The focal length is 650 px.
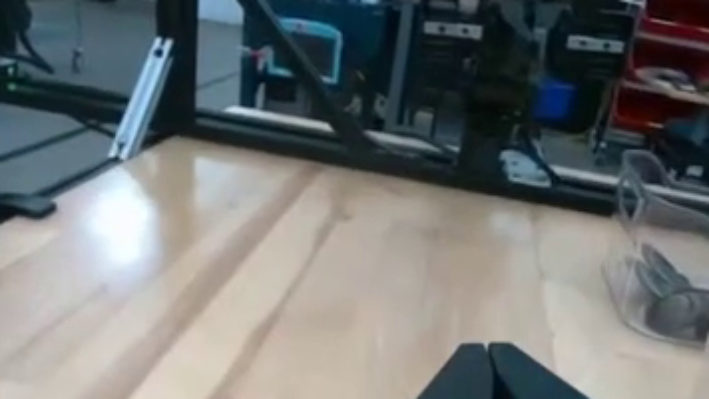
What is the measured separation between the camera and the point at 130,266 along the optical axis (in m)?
0.47

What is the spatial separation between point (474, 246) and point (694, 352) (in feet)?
0.69

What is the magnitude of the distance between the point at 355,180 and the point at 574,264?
0.840 ft

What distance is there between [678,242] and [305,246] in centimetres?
29.5

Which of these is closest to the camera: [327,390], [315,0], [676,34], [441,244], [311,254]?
[327,390]

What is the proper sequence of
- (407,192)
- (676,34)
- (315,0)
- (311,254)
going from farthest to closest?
(676,34), (315,0), (407,192), (311,254)

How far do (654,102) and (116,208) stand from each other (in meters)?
3.53

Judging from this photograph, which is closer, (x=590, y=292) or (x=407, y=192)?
(x=590, y=292)

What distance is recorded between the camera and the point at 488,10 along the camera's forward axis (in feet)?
1.78

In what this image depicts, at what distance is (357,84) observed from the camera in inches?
112.24

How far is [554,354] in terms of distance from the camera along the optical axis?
1.401 feet

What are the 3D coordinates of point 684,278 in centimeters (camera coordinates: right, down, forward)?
(26.6, 6.3, 49.3)

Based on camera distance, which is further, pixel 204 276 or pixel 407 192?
pixel 407 192

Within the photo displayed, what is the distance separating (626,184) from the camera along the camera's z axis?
20.70 inches

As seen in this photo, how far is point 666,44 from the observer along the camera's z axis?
3.73 meters

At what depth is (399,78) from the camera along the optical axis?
110.57 inches

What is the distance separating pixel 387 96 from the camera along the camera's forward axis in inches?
112.35

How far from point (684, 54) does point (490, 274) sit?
3759mm

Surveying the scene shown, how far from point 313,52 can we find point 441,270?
7.410 feet

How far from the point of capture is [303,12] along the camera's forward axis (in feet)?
9.07

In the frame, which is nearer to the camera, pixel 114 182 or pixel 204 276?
pixel 204 276

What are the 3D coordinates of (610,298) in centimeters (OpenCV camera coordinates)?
(21.5, 8.2, 51.9)

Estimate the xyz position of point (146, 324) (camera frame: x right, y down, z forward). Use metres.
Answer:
(-0.127, 0.077, 0.406)
